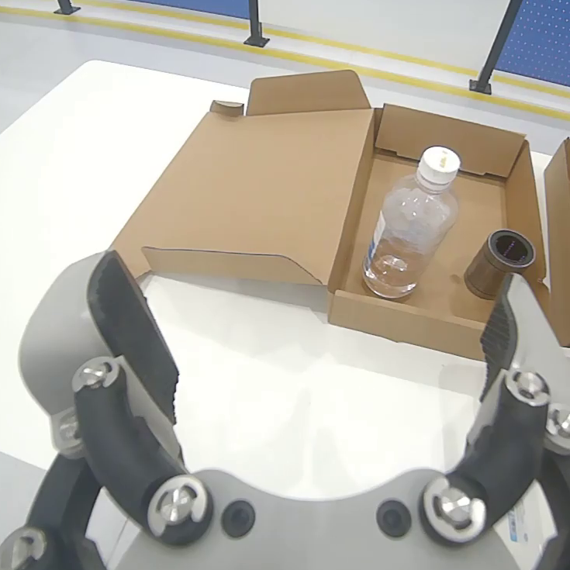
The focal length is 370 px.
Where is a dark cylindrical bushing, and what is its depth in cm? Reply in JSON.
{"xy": [507, 253], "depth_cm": 40.0}
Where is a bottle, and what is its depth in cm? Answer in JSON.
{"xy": [418, 213], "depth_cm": 31.7}
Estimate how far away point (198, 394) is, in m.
0.35
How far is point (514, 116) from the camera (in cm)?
206.1
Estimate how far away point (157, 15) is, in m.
2.48
